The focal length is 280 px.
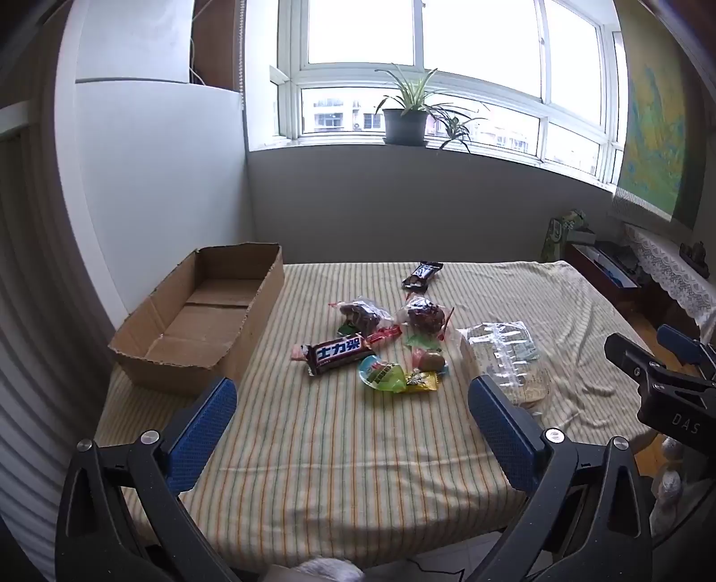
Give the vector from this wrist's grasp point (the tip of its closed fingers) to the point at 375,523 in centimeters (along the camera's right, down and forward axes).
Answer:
(1.7, 13.9, 2.7)

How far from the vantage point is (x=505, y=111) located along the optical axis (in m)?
1.236

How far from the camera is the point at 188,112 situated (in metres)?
0.389

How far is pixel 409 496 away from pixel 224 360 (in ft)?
0.649

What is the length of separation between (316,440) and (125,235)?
37.0 centimetres

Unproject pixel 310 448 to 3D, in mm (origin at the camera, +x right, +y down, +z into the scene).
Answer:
(-38, 134, 215)

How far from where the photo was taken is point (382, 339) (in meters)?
0.339

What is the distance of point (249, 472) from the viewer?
0.624ft

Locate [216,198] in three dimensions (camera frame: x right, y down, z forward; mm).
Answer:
(-333, -239, 582)

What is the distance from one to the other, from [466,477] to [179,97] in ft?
2.315

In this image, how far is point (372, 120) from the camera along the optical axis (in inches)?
52.53

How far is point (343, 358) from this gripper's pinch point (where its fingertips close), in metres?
0.165

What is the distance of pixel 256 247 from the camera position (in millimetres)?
422

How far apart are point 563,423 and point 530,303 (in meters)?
0.233

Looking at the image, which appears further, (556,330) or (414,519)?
(556,330)

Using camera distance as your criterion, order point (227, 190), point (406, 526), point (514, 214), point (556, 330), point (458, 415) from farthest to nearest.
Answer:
point (514, 214) > point (227, 190) > point (556, 330) > point (458, 415) > point (406, 526)

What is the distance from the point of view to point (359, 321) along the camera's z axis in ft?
1.109

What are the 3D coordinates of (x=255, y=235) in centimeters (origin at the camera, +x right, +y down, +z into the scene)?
(-33.4, -20.9, 88.2)

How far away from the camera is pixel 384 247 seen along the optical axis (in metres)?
0.926

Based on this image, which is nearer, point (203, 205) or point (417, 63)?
point (203, 205)

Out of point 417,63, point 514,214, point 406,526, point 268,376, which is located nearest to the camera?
point 406,526

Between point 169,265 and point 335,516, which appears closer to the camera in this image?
point 335,516

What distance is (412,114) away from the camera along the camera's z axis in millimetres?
685

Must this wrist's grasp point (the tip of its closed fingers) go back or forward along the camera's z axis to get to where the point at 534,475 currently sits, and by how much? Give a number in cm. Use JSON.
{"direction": "back", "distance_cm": 7.8}

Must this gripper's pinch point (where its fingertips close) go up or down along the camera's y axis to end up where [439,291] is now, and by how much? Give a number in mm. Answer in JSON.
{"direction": "up", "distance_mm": 44}

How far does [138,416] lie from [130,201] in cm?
29.7

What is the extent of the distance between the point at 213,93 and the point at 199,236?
0.363 meters
